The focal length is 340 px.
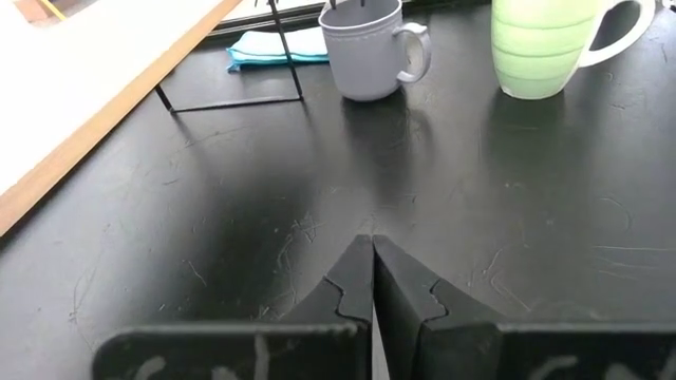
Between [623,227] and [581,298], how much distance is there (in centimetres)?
6.7

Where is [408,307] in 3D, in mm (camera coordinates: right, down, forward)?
(13, 22, 66)

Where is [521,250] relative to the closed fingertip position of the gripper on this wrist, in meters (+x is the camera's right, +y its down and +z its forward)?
(0.115, 0.020, 0.127)

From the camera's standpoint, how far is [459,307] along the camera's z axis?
0.203 feet

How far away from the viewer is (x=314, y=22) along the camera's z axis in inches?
23.61

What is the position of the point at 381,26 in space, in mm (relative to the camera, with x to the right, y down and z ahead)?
(41, -166, 337)

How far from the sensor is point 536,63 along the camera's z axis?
0.306m

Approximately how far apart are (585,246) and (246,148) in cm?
33.2

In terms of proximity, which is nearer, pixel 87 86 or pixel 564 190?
pixel 87 86

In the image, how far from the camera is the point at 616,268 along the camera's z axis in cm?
21.4

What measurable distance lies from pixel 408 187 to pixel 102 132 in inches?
8.78

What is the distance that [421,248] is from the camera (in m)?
0.254

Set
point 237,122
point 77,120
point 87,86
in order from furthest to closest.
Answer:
1. point 237,122
2. point 87,86
3. point 77,120

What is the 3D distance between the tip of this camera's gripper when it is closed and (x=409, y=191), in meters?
0.194

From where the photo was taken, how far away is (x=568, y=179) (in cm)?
26.9

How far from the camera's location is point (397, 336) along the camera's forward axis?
7.5cm

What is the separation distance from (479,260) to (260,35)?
0.522 m

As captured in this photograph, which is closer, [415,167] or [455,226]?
[455,226]

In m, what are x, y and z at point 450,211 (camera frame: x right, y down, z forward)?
(0.087, 0.014, 0.272)

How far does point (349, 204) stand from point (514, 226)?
5.19 inches

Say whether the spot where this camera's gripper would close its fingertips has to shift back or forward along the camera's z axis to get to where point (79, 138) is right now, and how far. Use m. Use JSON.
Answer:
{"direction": "forward", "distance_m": 0.062}

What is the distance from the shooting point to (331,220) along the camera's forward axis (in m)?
0.292

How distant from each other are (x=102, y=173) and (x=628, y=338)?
50.6 cm

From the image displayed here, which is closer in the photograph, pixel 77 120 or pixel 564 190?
pixel 77 120

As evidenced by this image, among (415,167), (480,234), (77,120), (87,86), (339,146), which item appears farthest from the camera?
(339,146)

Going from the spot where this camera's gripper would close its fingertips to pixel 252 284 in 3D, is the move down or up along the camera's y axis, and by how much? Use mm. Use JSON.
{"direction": "down", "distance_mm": 51}

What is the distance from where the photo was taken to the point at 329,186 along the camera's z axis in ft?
1.056
